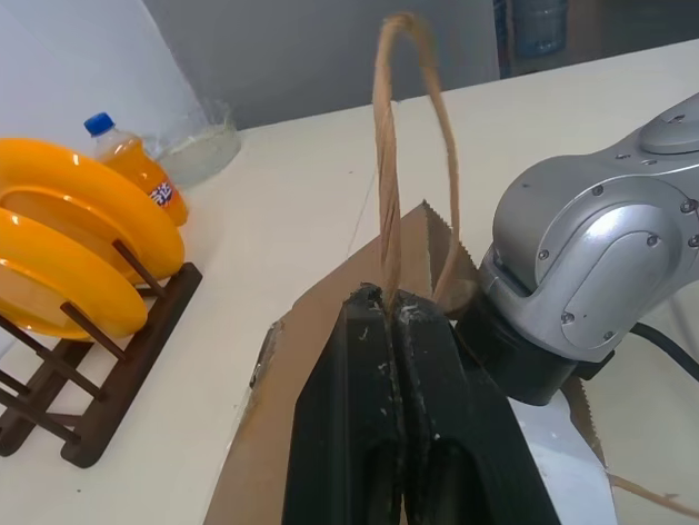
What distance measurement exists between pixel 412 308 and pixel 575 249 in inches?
4.14

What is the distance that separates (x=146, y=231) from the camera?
0.378m

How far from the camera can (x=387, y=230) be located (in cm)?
9.9

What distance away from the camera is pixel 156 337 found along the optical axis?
395 mm

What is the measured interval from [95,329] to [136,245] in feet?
0.259

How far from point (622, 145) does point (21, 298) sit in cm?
42.5

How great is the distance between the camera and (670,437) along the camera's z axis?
9.03 inches

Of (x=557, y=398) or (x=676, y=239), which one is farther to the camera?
(x=557, y=398)

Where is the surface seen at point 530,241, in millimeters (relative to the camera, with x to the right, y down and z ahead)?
(67, -8, 163)

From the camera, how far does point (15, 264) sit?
11.57 inches

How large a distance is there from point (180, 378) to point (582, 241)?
0.332m

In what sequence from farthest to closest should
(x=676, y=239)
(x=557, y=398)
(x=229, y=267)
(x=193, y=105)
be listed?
(x=193, y=105) > (x=229, y=267) > (x=557, y=398) > (x=676, y=239)

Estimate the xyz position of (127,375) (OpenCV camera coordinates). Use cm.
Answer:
(-18.9, 9.7, 36.9)

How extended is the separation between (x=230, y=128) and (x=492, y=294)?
553mm

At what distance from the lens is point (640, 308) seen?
168mm

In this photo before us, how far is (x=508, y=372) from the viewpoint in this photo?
185 millimetres

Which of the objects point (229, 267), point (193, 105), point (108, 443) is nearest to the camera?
point (108, 443)

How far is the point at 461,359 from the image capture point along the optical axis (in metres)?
0.068

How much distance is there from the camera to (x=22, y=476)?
1.143ft

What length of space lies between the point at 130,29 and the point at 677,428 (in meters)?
0.798

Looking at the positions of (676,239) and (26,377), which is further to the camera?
(26,377)

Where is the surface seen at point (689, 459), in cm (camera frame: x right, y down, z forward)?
(17.4, 10.1, 22.1)

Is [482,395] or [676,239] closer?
[482,395]
